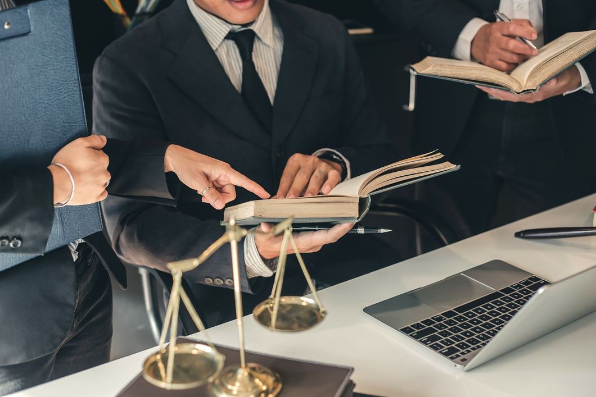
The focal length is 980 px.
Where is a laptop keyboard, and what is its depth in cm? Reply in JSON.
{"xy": [473, 320], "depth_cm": 129.2}
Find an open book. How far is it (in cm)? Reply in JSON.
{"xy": [341, 195], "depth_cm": 131.3}
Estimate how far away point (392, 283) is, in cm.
141.1
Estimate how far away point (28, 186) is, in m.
1.241
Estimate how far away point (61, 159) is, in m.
1.292
